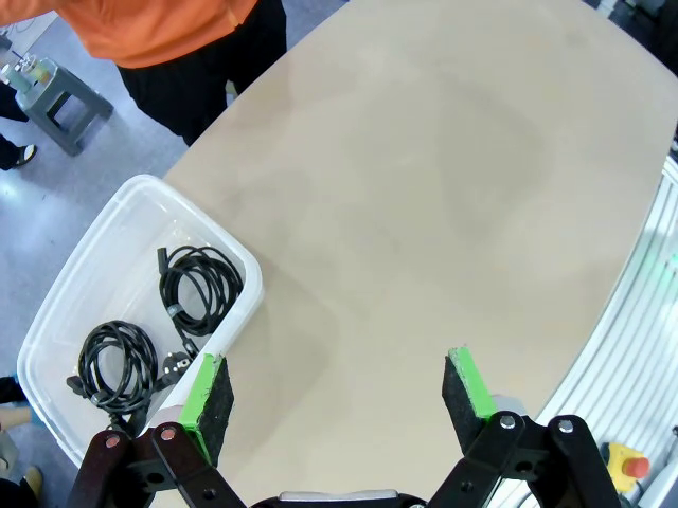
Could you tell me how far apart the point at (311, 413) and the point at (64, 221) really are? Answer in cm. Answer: ~172.2 cm
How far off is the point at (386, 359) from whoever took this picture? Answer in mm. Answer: ~443 mm
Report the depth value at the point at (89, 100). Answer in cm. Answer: ~145.8 cm
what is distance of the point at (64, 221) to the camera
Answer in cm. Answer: ~151.6 cm
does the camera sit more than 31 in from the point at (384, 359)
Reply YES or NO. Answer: NO
